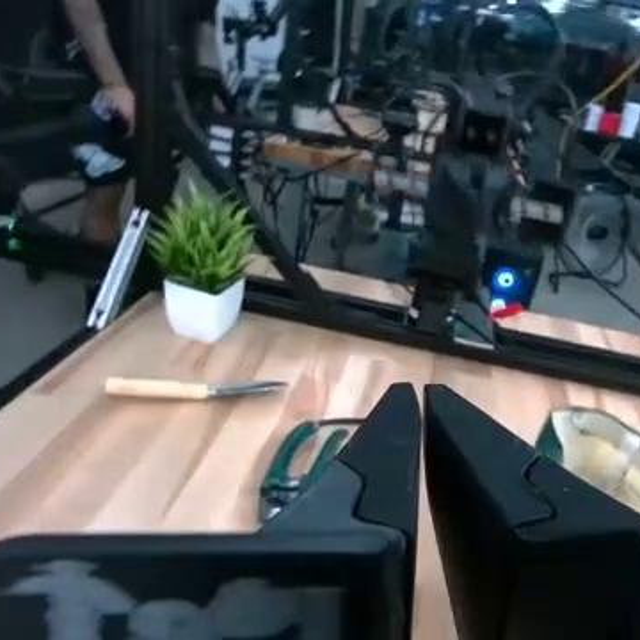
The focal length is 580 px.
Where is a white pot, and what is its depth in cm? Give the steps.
Location: (203, 313)
Opposite edges: (166, 311), (239, 311)
Size in the image = 239 - 166 = 73 px
Real size ≈ 7.9 cm
Distance from the camera = focal length * real size / size in the image = 580 * 7.9 / 73 = 62.8 cm
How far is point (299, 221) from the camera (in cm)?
187.8
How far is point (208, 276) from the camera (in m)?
0.609
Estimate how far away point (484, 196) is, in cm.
49.8
